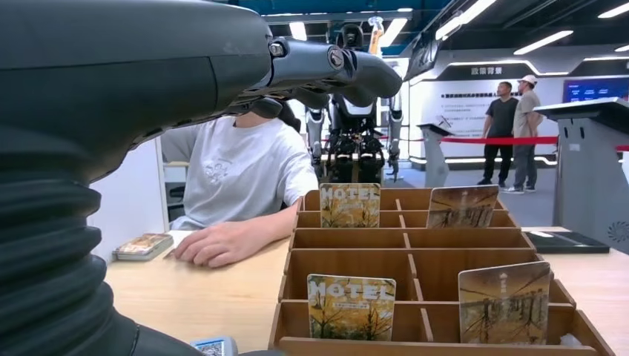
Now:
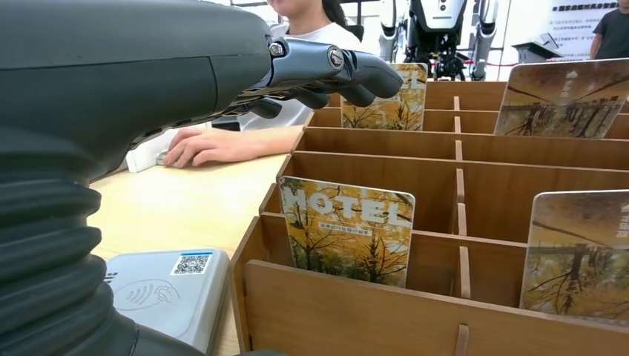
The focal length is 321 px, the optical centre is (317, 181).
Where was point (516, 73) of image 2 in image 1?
[434, 192]
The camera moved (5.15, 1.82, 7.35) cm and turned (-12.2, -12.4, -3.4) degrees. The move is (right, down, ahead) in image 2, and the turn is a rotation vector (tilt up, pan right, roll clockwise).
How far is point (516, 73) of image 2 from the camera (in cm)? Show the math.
Same point in image 1: (434, 192)
Lens distortion: small
With the camera's turn undone = (434, 192) rotated by (12.2, 12.4, 3.4) degrees = (525, 130)
Parallax in y = 130 - 73 = 57 px
Pixels from centre = 130 - 181 = -51 px
Depth = (focal length * move down - pixels from centre * move ahead) / parallax = (321 * 1.82 - (-51) * 7.35) / 57 = (584.22 - (-374.85)) / 57 = 959.07 / 57 = 16.8 cm
